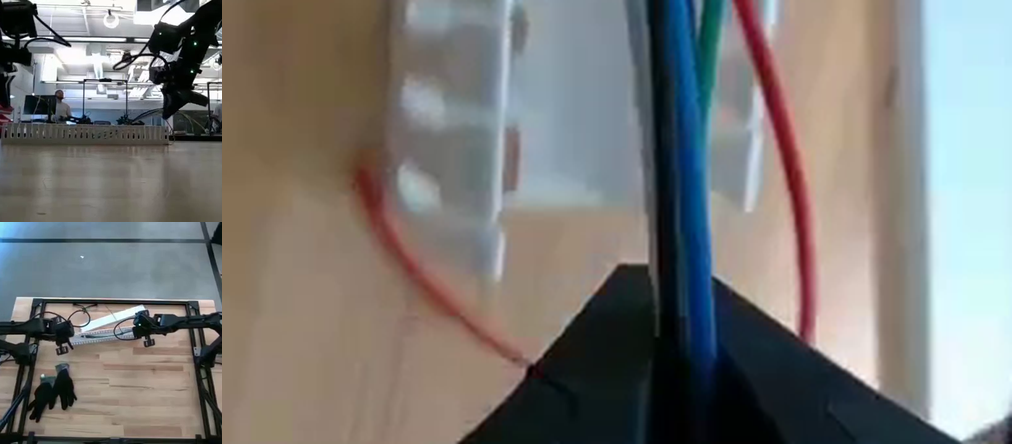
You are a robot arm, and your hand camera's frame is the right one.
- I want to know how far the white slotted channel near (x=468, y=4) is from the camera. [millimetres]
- 155 millimetres
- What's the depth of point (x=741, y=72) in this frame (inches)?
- 7.3 inches
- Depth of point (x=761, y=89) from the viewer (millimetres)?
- 188 millimetres
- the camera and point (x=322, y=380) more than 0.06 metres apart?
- yes
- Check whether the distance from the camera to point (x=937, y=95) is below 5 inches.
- no
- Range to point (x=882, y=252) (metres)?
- 0.225 metres
